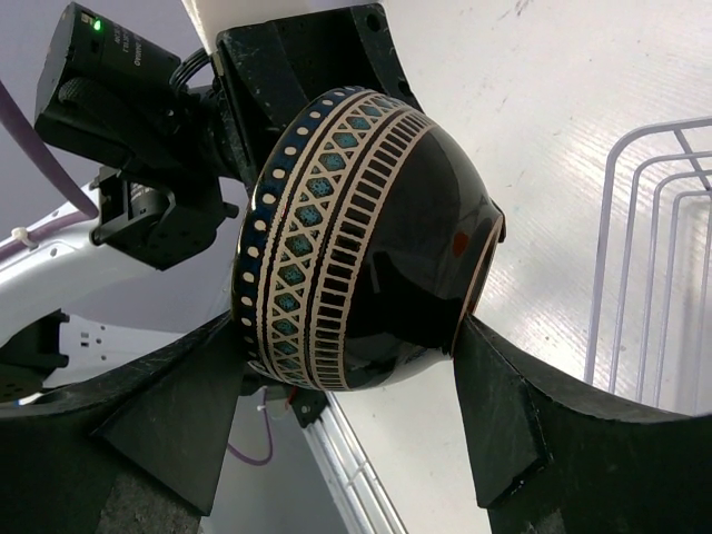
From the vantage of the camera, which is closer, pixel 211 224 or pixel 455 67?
pixel 211 224

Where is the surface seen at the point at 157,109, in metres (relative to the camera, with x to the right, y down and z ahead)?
(-0.107, -0.080, 0.224)

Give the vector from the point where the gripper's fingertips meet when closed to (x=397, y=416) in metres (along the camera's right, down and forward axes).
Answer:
(0.046, 0.165, 0.378)

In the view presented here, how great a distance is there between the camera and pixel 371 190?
0.377 feet

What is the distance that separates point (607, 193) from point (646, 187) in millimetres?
112

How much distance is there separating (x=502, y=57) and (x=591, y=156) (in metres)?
0.16

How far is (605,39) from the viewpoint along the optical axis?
1.289ft

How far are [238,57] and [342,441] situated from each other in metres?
0.54

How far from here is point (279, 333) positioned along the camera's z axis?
0.12 metres

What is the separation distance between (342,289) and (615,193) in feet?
1.14

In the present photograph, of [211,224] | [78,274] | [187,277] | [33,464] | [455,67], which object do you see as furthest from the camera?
[187,277]

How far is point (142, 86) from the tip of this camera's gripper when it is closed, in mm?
163

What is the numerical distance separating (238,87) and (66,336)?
398 mm

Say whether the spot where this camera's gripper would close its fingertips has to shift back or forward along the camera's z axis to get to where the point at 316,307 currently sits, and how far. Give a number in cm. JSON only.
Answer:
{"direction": "back", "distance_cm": 3.3}

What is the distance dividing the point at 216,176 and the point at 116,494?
0.23 m

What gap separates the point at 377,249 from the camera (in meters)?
0.12

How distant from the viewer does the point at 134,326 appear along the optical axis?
87.0 cm

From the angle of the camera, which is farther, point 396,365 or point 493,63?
point 493,63

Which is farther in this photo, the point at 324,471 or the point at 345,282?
the point at 324,471

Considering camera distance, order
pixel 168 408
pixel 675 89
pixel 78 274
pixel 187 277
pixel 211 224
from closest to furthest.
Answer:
pixel 168 408
pixel 211 224
pixel 78 274
pixel 675 89
pixel 187 277

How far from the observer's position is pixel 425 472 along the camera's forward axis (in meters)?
0.49

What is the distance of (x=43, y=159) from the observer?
228 millimetres

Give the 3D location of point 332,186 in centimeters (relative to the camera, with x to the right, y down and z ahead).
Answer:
(-0.8, -2.0, 11.3)

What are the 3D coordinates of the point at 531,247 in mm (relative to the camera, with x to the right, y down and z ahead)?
(163, -17, 425)

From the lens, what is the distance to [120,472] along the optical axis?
0.239 feet

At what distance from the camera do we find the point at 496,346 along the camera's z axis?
0.11 m

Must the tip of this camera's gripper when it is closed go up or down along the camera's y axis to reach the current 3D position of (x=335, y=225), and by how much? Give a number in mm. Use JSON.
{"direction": "up", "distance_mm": 29}
